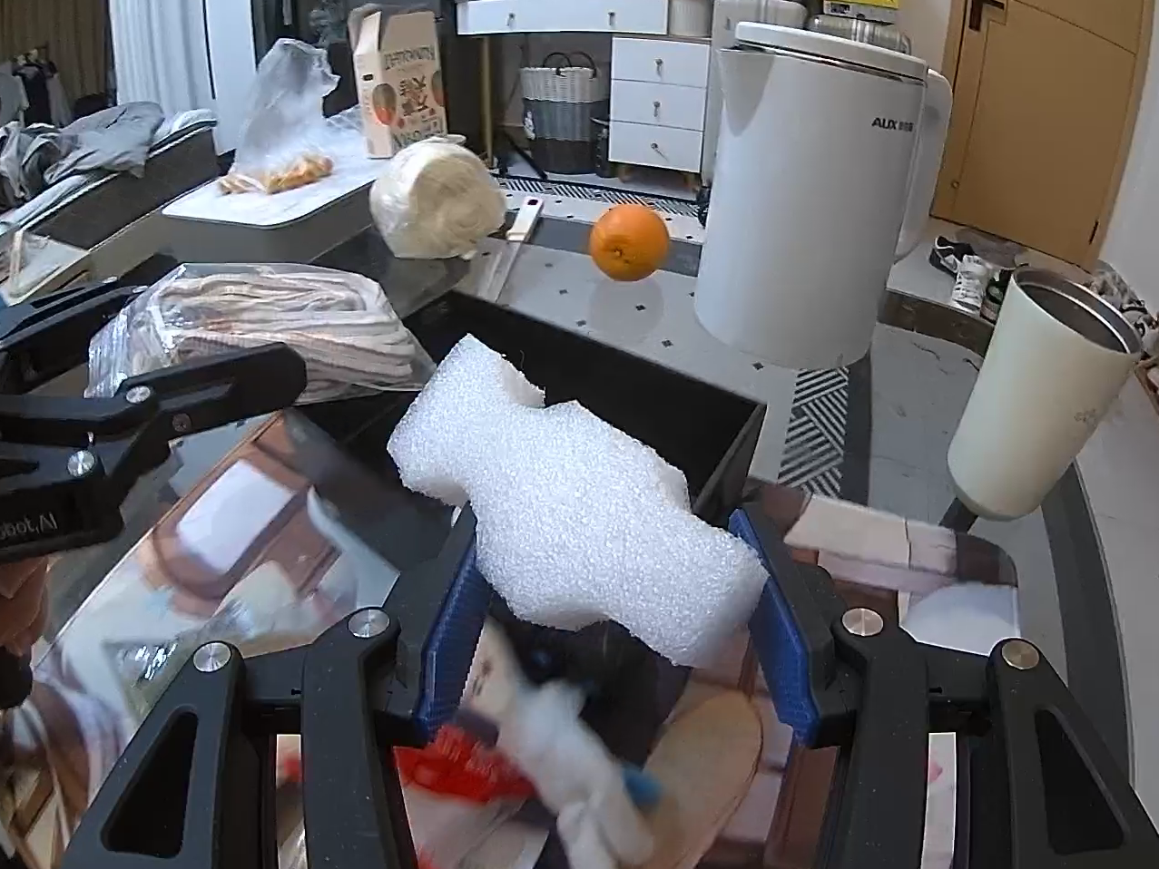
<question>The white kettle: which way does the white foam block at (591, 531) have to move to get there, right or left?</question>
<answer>right</answer>
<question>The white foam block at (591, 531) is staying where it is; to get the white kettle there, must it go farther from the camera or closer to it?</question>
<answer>closer</answer>
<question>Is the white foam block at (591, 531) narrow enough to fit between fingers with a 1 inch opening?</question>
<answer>no</answer>
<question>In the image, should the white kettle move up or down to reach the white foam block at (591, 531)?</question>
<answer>down</answer>
